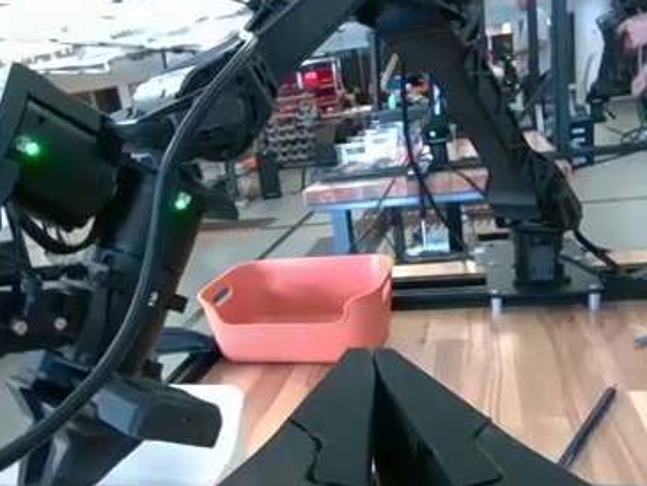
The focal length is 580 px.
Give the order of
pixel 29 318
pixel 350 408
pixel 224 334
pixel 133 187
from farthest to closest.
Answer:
pixel 224 334, pixel 133 187, pixel 29 318, pixel 350 408

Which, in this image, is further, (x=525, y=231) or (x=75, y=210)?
(x=525, y=231)

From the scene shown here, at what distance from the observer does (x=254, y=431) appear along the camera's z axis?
1.624ft

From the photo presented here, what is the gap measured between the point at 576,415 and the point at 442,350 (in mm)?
169

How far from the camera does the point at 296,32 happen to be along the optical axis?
0.39 m

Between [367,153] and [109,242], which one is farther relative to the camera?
[367,153]

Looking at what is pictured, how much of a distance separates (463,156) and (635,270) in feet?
3.58

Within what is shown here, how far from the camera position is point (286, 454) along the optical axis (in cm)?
6.4

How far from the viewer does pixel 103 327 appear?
30.4cm

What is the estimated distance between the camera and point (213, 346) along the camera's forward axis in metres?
0.65

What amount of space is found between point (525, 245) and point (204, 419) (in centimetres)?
48.2

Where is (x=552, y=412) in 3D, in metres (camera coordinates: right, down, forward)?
(0.188, 0.139, 0.462)

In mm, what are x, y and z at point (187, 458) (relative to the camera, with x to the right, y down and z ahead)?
(-90, 142, 371)

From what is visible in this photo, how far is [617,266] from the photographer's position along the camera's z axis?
67.7cm

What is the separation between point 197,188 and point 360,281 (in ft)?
1.28

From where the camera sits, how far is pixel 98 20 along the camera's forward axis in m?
4.94

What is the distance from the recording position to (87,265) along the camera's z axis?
31.5 centimetres

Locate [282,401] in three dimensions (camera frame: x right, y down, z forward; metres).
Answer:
(-0.039, 0.152, 0.542)

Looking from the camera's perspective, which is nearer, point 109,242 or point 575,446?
point 109,242

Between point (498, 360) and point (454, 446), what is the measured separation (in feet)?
1.73

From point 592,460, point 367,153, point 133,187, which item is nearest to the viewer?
point 133,187

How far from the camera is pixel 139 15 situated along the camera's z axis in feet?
16.24

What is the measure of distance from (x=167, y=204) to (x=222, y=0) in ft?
16.98
